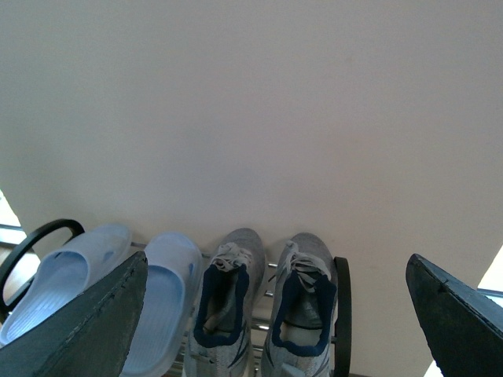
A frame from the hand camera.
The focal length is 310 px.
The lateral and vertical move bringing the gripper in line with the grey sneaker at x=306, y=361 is 2 inches to the right and 9 inches down.
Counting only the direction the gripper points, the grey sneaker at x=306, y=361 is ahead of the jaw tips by 4 inches.
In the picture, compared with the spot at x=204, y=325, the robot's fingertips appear higher.
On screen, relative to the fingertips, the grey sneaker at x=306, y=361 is lower.
